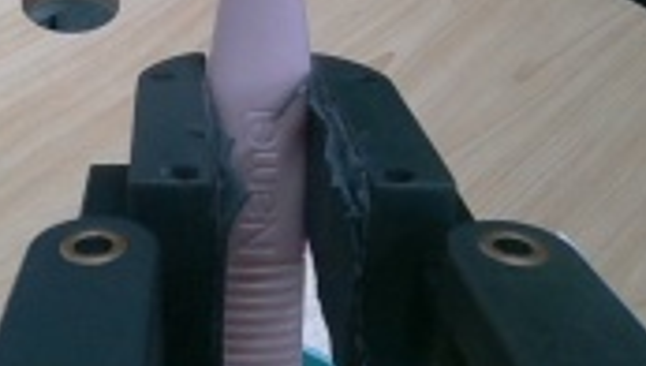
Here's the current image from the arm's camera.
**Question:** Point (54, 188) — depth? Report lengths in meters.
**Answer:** 0.319 meters

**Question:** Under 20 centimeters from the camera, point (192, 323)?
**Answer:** yes

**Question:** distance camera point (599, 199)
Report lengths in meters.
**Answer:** 0.381 meters

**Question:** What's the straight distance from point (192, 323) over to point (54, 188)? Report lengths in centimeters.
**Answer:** 25.5 centimeters

